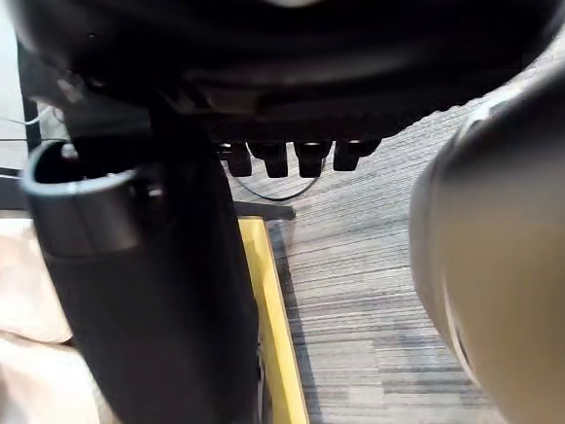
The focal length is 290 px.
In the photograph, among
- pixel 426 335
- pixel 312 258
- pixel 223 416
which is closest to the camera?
pixel 223 416

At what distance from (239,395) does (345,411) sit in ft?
1.989

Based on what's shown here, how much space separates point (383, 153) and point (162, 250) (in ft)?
1.760

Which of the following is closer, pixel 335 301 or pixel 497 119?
pixel 497 119

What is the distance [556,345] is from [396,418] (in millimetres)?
538

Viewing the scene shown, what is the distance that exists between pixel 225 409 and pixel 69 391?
188 mm

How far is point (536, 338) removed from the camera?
0.339 feet

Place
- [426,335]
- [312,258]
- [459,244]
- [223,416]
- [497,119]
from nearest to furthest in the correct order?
[223,416] < [497,119] < [459,244] < [426,335] < [312,258]

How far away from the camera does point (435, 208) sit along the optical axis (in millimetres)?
118

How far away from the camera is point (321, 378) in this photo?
57.4 centimetres

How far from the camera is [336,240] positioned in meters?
0.566

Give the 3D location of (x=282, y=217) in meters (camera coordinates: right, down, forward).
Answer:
(0.001, 0.012, 0.575)

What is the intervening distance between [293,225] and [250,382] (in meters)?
0.537

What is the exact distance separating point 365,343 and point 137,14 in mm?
596

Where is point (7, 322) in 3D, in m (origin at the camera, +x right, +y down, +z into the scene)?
(-0.191, 0.077, 0.195)

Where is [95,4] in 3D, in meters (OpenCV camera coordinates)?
(-0.024, -0.027, 0.037)

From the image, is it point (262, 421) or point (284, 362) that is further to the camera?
point (284, 362)

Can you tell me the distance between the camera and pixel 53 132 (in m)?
0.934

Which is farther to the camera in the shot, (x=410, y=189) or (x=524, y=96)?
(x=410, y=189)

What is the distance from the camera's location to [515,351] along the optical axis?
11.0 cm

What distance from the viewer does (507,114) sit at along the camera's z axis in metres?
0.094

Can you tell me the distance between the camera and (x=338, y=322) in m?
0.561

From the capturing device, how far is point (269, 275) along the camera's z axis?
0.526 m
